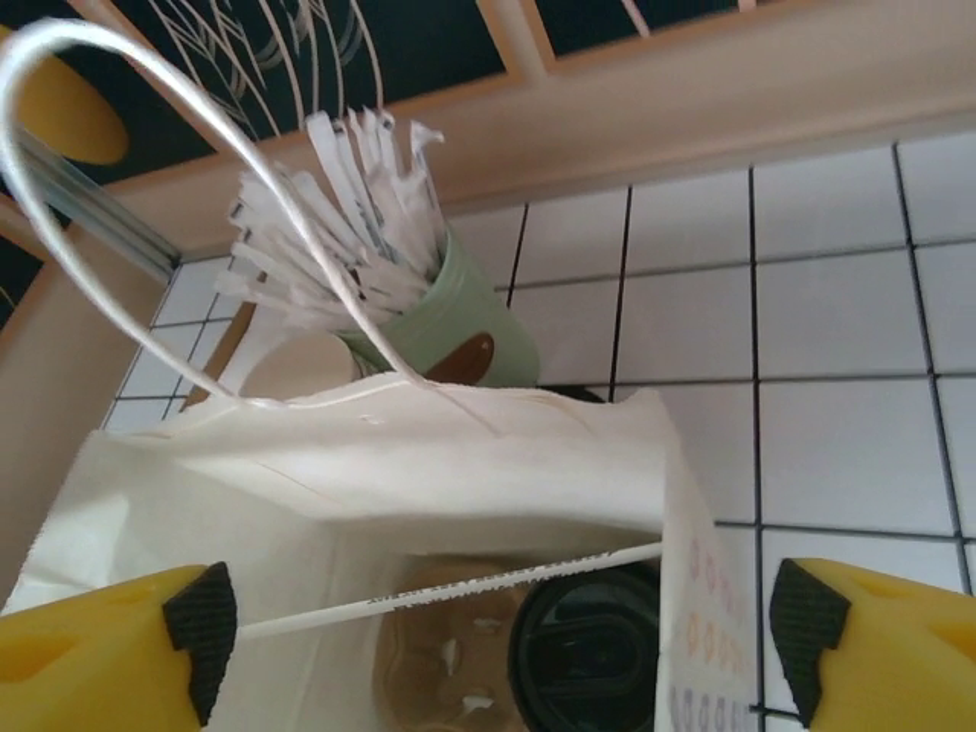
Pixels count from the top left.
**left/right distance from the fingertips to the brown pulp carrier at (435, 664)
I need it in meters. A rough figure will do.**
left by 0.04 m

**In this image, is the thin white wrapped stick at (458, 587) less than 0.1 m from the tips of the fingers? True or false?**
false

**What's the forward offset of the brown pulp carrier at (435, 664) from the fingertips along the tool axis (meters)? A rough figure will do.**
0.20 m

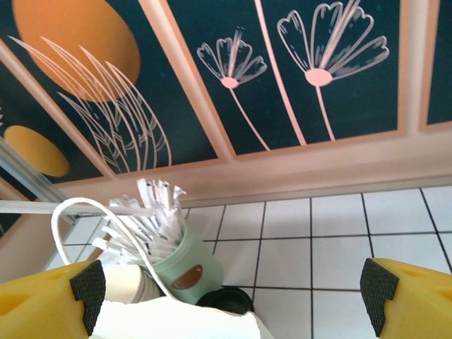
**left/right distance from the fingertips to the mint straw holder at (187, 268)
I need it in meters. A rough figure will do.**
left by 0.06 m

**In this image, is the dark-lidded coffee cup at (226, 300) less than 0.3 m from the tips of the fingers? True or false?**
false

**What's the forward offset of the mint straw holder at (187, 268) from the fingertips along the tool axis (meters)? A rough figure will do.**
0.26 m

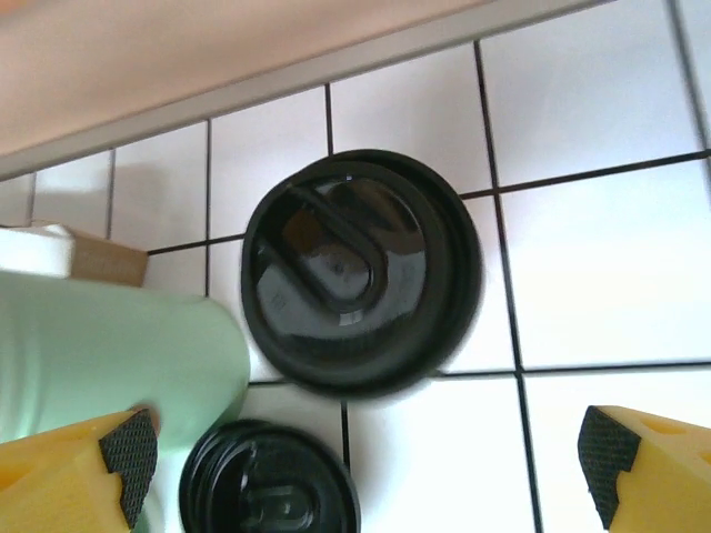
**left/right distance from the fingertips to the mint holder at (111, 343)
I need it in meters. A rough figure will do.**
left by 0.11 m

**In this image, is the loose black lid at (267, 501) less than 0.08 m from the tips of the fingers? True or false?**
false

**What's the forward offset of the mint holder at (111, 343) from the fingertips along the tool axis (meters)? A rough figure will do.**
0.09 m

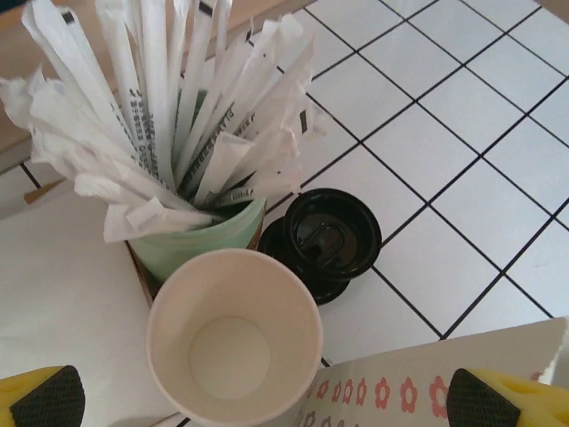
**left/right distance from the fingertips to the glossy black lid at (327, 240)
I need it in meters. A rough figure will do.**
right by 0.06 m

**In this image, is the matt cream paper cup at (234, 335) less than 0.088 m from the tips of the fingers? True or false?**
false

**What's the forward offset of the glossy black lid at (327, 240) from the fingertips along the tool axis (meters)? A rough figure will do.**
0.26 m

